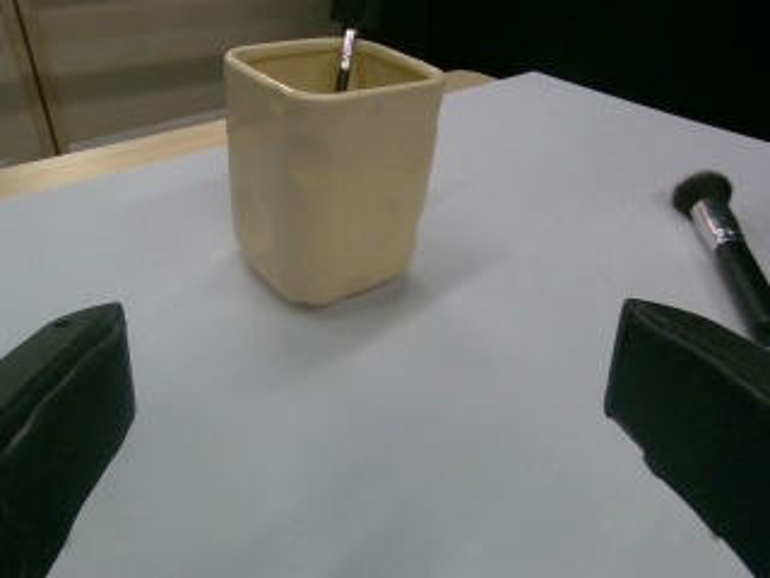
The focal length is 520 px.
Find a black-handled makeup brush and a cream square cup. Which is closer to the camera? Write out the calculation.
Black-handled makeup brush: at (701, 196), depth ≈ 35.0 cm
Cream square cup: at (330, 150), depth ≈ 20.7 cm
Depths: 20.7 < 35.0
Answer: cream square cup
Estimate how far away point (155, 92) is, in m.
1.478
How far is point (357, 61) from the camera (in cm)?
27.0
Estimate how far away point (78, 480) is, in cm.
7.4
